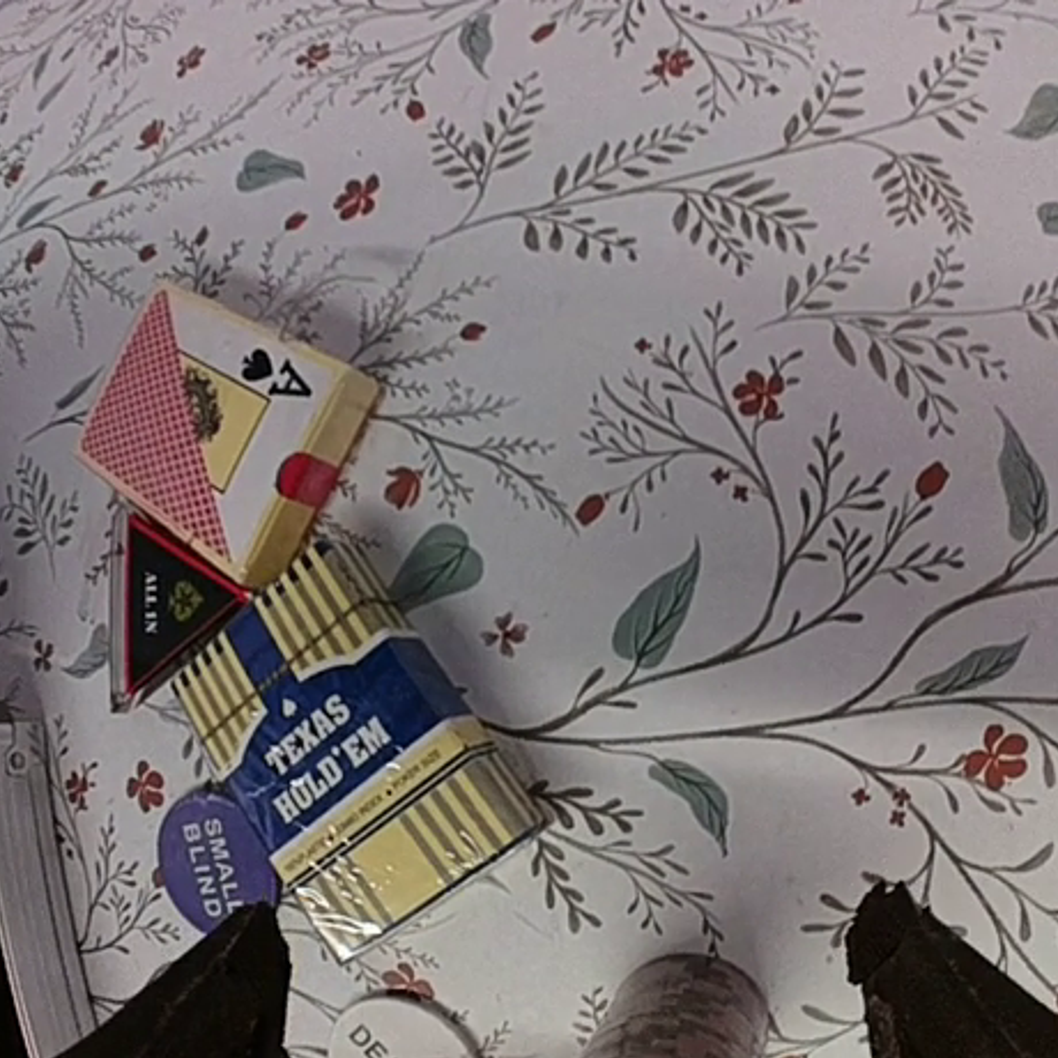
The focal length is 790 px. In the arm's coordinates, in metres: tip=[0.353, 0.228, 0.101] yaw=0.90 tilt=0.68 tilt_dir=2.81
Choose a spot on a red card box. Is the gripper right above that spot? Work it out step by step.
Red card box: pixel (224, 426)
Going straight down, the gripper lands at: (665, 834)
Gap right in the picture: about -0.114 m
Gap up in the picture: about 0.108 m
Picture right, in the arm's axes = (cos(yaw), sin(yaw)) = (cos(0.90), sin(0.90)) = (0.622, 0.783)
Picture up, in the arm's axes = (-sin(yaw), cos(yaw)) = (-0.783, 0.622)
Move = gap right * picture right + gap up * picture up = -0.114 * (0.622, 0.783) + 0.108 * (-0.783, 0.622) = (-0.155, -0.022) m
Target = tip + move = (0.353, 0.228) + (-0.155, -0.022) = (0.198, 0.206) m
Length of the move = sqrt((-0.155)^2 + (-0.022)^2) = 0.157 m
Lined up (within 0.02 m)? 0.157 >= 0.02, so no
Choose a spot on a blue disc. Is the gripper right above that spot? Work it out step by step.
Blue disc: pixel (212, 856)
Going straight down, the gripper lands at: (665, 834)
Gap right in the picture: about -0.132 m
Gap up in the picture: about -0.014 m
Picture right, in the arm's axes = (cos(yaw), sin(yaw)) = (cos(0.90), sin(0.90)) = (0.622, 0.783)
Picture up, in the arm's axes = (-sin(yaw), cos(yaw)) = (-0.783, 0.622)
Move = gap right * picture right + gap up * picture up = -0.132 * (0.622, 0.783) + (-0.014) * (-0.783, 0.622) = (-0.071, -0.112) m
Target = tip + move = (0.353, 0.228) + (-0.071, -0.112) = (0.282, 0.116) m
Length of the move = sqrt((-0.071)^2 + (-0.112)^2) = 0.133 m
Lined up (within 0.02 m)? 0.133 >= 0.02, so no
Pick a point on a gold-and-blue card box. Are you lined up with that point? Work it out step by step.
Gold-and-blue card box: pixel (362, 769)
Going straight down, the gripper lands at: (665, 834)
Gap right in the picture: about -0.068 m
Gap up in the picture: about 0.017 m
Picture right, in the arm's axes = (cos(yaw), sin(yaw)) = (cos(0.90), sin(0.90)) = (0.622, 0.783)
Picture up, in the arm's axes = (-sin(yaw), cos(yaw)) = (-0.783, 0.622)
Move = gap right * picture right + gap up * picture up = -0.068 * (0.622, 0.783) + 0.017 * (-0.783, 0.622) = (-0.056, -0.043) m
Target = tip + move = (0.353, 0.228) + (-0.056, -0.043) = (0.297, 0.185) m
Length of the move = sqrt((-0.056)^2 + (-0.043)^2) = 0.071 m
Lined up (within 0.02 m)? 0.071 >= 0.02, so no
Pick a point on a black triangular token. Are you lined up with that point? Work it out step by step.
Black triangular token: pixel (166, 603)
Going straight down, the gripper lands at: (665, 834)
Gap right in the picture: about -0.146 m
Gap up in the picture: about 0.062 m
Picture right, in the arm's axes = (cos(yaw), sin(yaw)) = (cos(0.90), sin(0.90)) = (0.622, 0.783)
Picture up, in the arm's axes = (-sin(yaw), cos(yaw)) = (-0.783, 0.622)
Move = gap right * picture right + gap up * picture up = -0.146 * (0.622, 0.783) + 0.062 * (-0.783, 0.622) = (-0.139, -0.076) m
Target = tip + move = (0.353, 0.228) + (-0.139, -0.076) = (0.214, 0.152) m
Length of the move = sqrt((-0.139)^2 + (-0.076)^2) = 0.158 m
Lined up (within 0.02 m)? 0.158 >= 0.02, so no
